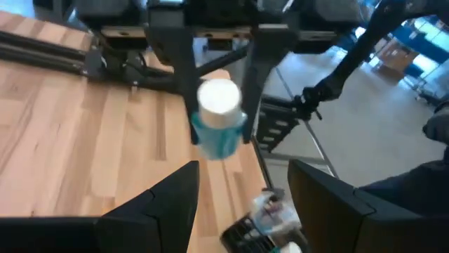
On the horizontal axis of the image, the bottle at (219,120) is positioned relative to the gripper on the left.
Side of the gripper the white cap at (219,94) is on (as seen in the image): left
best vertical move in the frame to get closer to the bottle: up
